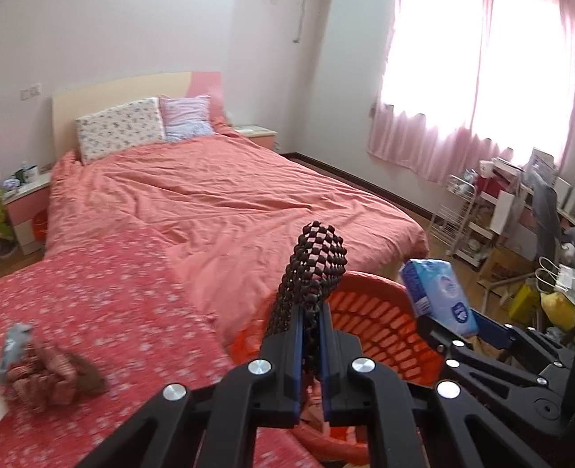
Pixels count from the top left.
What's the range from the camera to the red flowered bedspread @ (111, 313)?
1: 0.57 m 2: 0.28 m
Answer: 2
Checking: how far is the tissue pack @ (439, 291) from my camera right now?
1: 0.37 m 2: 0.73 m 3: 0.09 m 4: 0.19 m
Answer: 4
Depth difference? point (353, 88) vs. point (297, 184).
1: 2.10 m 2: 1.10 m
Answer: 2
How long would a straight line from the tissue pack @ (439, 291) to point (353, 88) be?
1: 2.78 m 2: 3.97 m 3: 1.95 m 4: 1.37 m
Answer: 1
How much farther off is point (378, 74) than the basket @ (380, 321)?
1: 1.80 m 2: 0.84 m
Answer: 1
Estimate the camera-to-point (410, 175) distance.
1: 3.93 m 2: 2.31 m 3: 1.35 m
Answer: 2
